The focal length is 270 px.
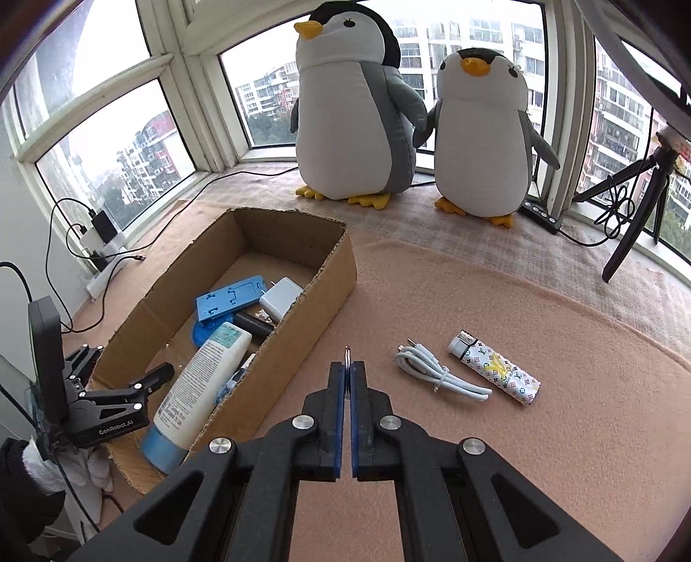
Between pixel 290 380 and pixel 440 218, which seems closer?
pixel 290 380

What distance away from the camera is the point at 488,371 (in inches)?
6.75

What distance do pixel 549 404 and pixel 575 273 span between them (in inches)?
6.53

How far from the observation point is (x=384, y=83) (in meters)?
0.233

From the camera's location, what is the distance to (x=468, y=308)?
21.9 centimetres

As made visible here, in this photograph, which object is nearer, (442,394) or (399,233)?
(442,394)

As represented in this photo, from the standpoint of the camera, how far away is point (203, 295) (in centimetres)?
25.2

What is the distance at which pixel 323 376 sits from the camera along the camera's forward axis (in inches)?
8.04

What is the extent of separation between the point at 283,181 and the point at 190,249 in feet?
0.859

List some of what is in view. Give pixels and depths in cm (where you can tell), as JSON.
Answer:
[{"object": "thin metal ring", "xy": [347, 355]}, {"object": "cardboard box", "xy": [302, 320], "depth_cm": 18.3}]

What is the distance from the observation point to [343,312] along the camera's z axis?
240 millimetres

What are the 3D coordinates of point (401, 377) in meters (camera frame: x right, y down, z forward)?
(0.041, 0.058, 0.193)

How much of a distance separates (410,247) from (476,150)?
0.135 metres

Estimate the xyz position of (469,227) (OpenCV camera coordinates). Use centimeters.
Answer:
(14.5, -8.6, 28.6)

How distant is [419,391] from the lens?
0.601 feet

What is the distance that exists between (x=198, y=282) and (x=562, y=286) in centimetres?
39.8

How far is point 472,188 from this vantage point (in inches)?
10.34

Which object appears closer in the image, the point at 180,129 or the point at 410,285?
the point at 410,285
